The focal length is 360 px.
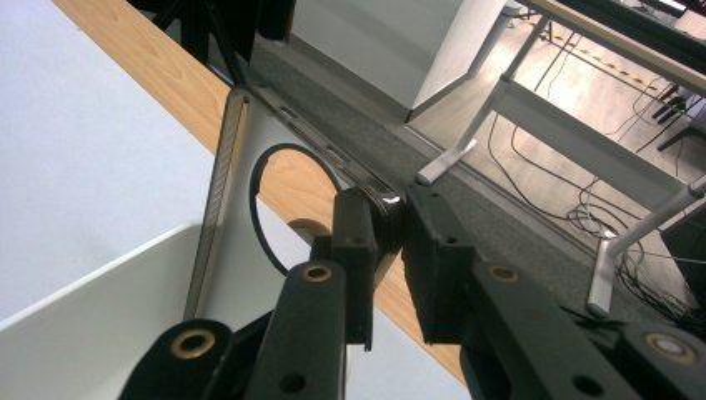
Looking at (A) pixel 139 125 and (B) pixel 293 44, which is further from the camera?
(B) pixel 293 44

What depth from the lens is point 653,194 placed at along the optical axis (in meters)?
1.336

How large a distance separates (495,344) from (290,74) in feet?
5.769

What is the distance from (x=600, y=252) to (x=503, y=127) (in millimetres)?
806

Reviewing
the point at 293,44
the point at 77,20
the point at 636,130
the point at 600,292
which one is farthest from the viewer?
the point at 636,130

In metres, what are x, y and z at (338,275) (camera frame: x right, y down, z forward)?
(-0.003, 0.015, 0.070)

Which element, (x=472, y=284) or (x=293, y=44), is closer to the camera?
(x=472, y=284)

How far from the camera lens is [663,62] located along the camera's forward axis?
705 mm

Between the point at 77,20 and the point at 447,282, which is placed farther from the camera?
the point at 77,20

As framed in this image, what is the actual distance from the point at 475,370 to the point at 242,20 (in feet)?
4.876

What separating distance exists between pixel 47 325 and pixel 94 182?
173 millimetres

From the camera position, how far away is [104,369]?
0.185 meters

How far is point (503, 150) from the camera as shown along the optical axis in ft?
5.943

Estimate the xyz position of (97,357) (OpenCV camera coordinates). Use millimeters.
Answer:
(-123, 77, 174)

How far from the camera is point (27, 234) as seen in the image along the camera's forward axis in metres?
0.234

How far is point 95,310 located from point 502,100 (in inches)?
61.54

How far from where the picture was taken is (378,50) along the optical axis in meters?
1.590

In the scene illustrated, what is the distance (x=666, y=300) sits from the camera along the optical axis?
4.754ft

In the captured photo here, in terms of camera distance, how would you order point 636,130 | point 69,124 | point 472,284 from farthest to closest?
1. point 636,130
2. point 69,124
3. point 472,284

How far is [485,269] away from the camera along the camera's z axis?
7.2 centimetres

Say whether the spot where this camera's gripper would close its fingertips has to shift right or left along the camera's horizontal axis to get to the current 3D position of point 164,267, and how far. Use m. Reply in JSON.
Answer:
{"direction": "left", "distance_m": 0.097}

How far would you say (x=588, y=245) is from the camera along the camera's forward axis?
60.03 inches

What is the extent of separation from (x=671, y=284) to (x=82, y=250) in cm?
203.5

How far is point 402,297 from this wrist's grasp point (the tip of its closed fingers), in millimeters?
214

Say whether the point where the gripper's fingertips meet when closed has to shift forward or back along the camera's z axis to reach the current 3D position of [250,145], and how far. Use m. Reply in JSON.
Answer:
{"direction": "forward", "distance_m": 0.022}

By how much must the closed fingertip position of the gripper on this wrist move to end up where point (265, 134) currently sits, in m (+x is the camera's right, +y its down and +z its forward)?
(-0.039, -0.029, 0.014)

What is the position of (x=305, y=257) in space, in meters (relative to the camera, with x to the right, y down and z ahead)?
(-0.037, 0.046, 0.286)
